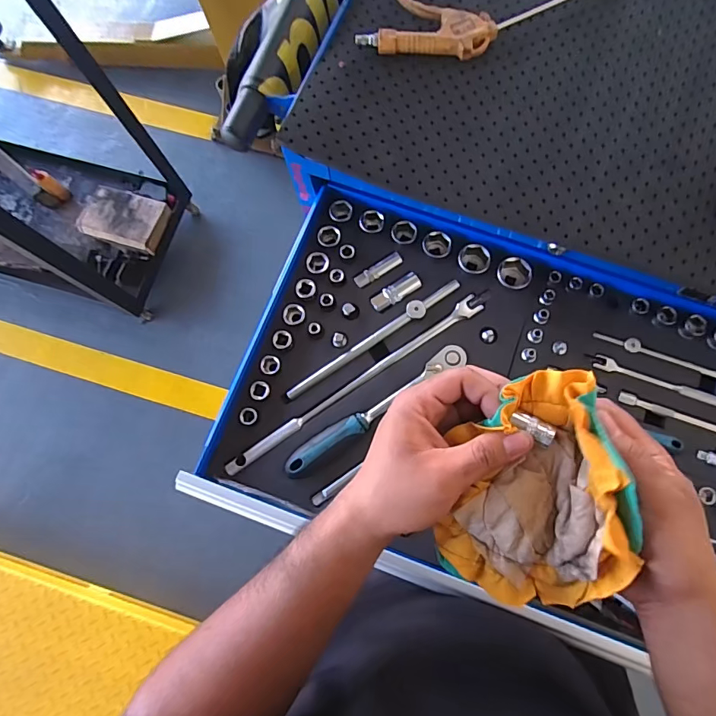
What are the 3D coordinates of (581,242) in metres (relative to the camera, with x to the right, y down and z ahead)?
(0.242, -0.124, 0.470)

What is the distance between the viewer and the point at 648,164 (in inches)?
19.10

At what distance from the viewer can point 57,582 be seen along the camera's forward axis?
125.5 centimetres

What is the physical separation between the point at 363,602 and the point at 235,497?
0.18m

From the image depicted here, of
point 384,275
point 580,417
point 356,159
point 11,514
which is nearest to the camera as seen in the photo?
point 580,417

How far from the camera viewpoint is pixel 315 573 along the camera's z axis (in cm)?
29.7

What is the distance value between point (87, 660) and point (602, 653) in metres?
1.31

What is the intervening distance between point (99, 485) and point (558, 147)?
1.63m

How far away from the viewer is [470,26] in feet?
1.75

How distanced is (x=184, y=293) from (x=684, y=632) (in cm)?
166.6

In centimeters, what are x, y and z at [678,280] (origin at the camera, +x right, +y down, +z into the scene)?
(33.8, -8.2, 45.0)

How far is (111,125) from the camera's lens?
1969 mm

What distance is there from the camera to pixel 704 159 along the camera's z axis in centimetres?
48.2

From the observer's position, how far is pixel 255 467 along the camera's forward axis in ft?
1.71

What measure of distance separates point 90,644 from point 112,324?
38.00 inches

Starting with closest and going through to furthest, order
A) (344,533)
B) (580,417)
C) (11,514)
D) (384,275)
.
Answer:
1. (580,417)
2. (344,533)
3. (384,275)
4. (11,514)

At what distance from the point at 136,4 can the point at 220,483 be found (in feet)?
8.81

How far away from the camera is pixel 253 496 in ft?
1.63

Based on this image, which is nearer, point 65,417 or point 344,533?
point 344,533

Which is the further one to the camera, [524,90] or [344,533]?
[524,90]

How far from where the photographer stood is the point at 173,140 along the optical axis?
1.74 metres

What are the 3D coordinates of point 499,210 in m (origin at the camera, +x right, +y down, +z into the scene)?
(0.157, -0.162, 0.486)

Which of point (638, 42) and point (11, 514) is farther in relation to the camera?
point (11, 514)
